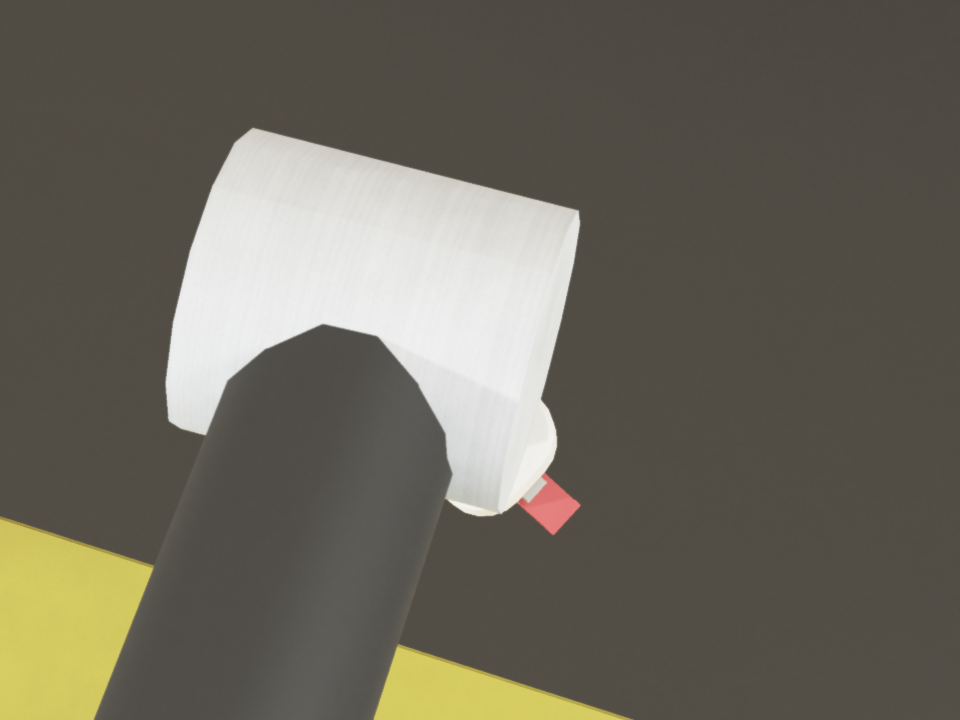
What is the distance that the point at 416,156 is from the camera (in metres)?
2.386

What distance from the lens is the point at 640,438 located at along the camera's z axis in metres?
2.288

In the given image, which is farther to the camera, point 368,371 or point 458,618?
point 458,618

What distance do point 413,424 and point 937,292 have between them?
5.351 ft

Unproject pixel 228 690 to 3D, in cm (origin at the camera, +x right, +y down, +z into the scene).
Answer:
(-7.0, 9.1, 70.6)

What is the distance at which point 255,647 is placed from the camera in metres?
0.714

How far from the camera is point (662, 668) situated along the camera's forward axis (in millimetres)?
2213

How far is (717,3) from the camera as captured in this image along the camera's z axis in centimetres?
244.5

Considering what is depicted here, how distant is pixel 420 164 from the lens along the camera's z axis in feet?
7.819

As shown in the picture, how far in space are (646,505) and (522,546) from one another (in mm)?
117

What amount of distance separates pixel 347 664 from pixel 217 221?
14.8cm

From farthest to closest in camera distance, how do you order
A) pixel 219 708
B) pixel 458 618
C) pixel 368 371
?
pixel 458 618 → pixel 368 371 → pixel 219 708

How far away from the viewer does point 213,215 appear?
2.576 ft

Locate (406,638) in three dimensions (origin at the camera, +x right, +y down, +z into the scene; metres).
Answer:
(-0.064, 0.242, 2.221)

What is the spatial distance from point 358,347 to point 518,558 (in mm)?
1486

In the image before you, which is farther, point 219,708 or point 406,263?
point 406,263

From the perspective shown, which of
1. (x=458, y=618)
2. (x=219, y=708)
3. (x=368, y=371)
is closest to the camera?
(x=219, y=708)

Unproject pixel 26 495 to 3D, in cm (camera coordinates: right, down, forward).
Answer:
(-40.3, 12.0, 226.6)

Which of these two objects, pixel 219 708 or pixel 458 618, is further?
pixel 458 618

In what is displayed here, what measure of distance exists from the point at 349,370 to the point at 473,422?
0.042 m

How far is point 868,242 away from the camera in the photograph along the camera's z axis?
7.732 feet

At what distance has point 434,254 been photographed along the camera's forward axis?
781mm

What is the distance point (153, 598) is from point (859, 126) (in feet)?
5.725
